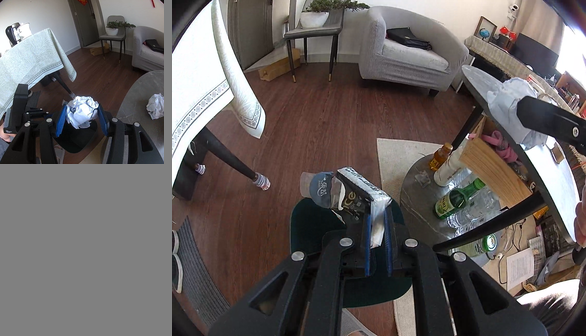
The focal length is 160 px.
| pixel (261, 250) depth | 41.4cm. |
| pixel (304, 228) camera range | 32.3cm. |
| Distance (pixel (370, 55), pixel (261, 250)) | 113.4cm. |
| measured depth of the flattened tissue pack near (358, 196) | 13.1cm. |
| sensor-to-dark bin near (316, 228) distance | 41.4cm. |
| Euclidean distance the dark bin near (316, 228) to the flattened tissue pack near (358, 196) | 35.4cm. |
